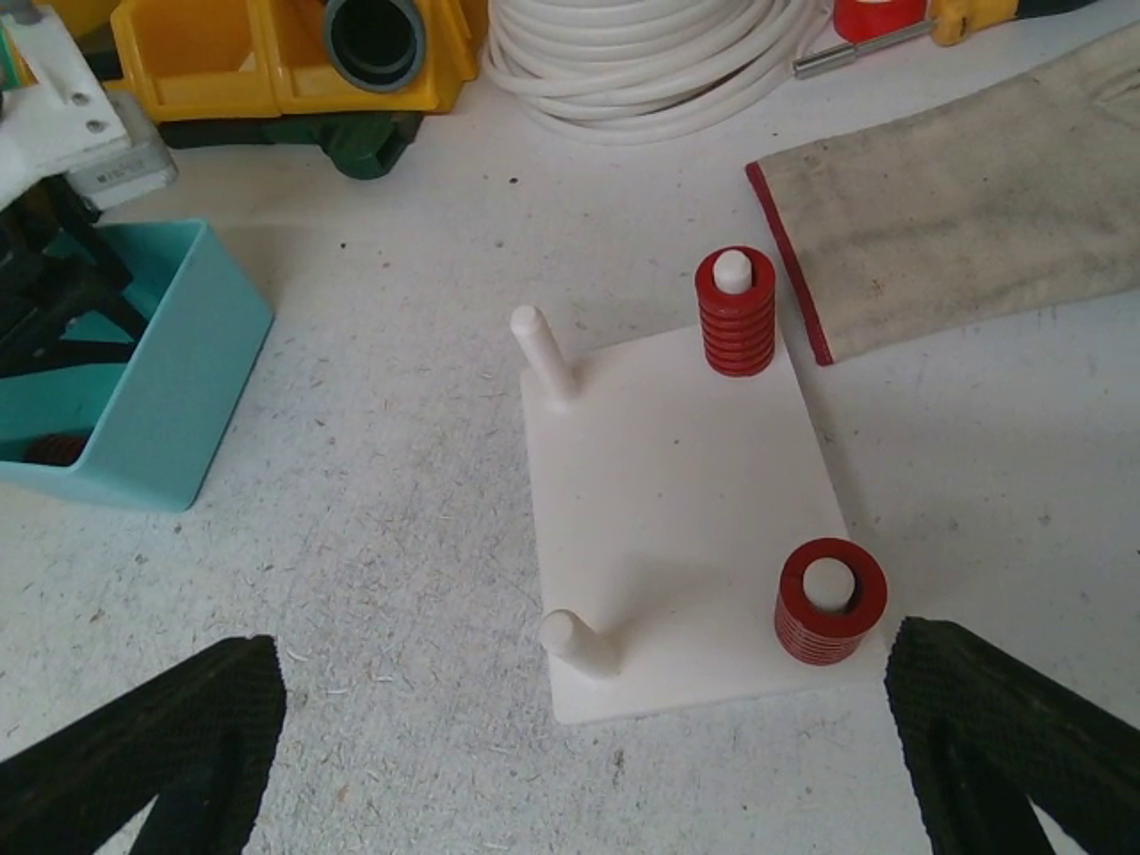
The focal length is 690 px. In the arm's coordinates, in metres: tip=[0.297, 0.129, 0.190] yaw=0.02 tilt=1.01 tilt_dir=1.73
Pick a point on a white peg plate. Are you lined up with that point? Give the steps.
White peg plate: at (677, 517)
Spot straight below the gripper: (685, 761)
Gap right in the image ≈ 0.004 m
Gap up in the image ≈ 0.088 m
Image right, in the arm's axes = (cos(yaw), sin(yaw)) = (cos(0.02), sin(0.02)) = (1.000, 0.020)
Image up, in the arm's axes = (-sin(yaw), cos(yaw)) = (-0.020, 1.000)
Move = gap right × image right + gap up × image up = 0.004 × (1.000, 0.020) + 0.088 × (-0.020, 1.000) = (0.002, 0.088) m
New position = tip + move = (0.297, 0.129) + (0.002, 0.088) = (0.299, 0.217) m
Length of the move = √(0.002² + 0.088²) = 0.088 m
Lined up (within 0.02 m)? 0.088 ≥ 0.02, so no
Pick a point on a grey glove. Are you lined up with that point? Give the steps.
Grey glove: at (980, 179)
Spot straight below the gripper: (685, 761)
Gap right in the image ≈ 0.154 m
Gap up in the image ≈ 0.235 m
Image right, in the arm's axes = (cos(yaw), sin(yaw)) = (cos(0.02), sin(0.02)) = (1.000, 0.020)
Image up, in the arm's axes = (-sin(yaw), cos(yaw)) = (-0.020, 1.000)
Move = gap right × image right + gap up × image up = 0.154 × (1.000, 0.020) + 0.235 × (-0.020, 1.000) = (0.149, 0.238) m
New position = tip + move = (0.297, 0.129) + (0.149, 0.238) = (0.446, 0.367) m
Length of the move = √(0.149² + 0.238²) = 0.281 m
Lined up (within 0.02 m)? 0.281 ≥ 0.02, so no
